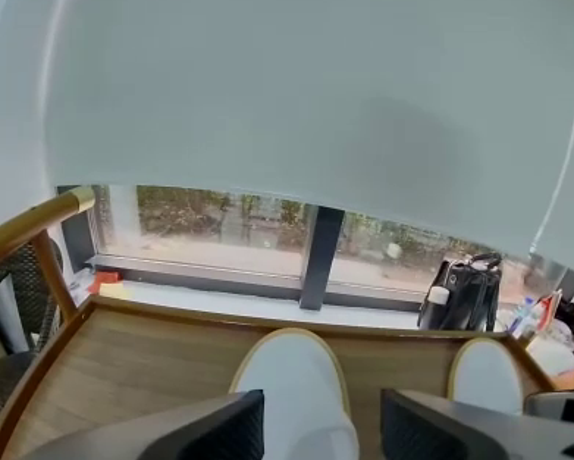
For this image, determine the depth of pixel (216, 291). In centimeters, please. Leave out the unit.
76.2
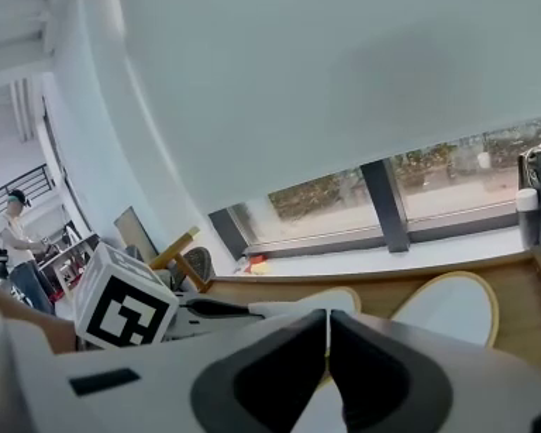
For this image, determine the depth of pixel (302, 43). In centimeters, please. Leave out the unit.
48.1
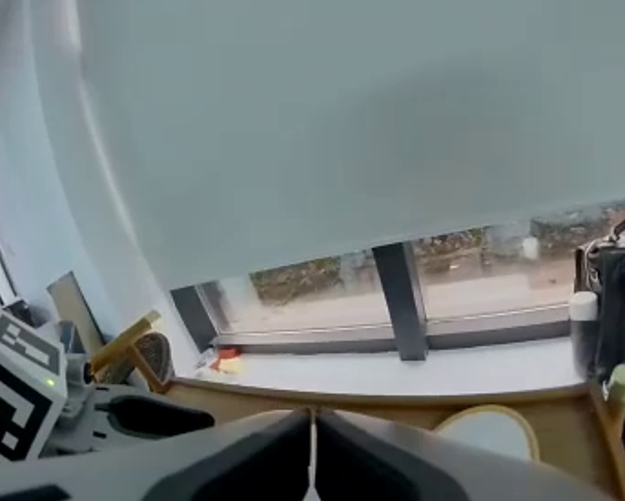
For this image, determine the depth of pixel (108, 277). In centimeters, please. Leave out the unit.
89.7
